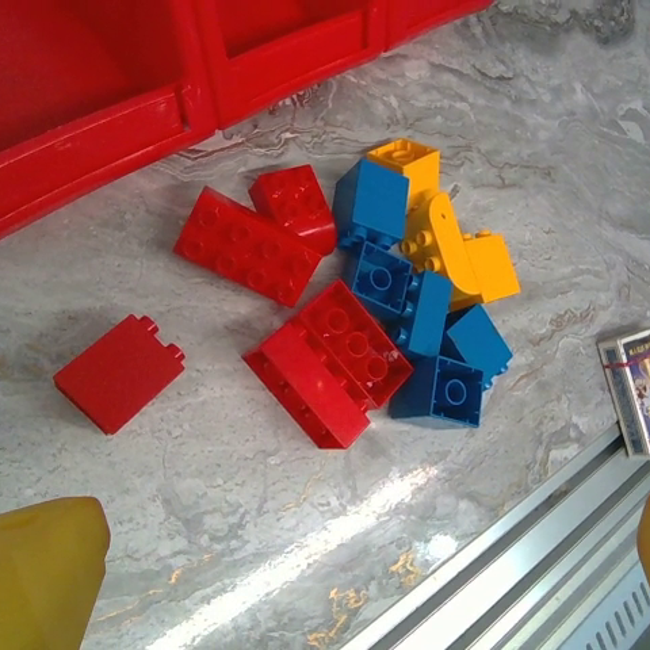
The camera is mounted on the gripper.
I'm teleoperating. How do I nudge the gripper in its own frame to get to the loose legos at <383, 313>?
8 millimetres right; 47 millimetres down; 195 millimetres forward.
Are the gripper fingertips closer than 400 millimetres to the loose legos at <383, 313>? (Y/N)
Y.
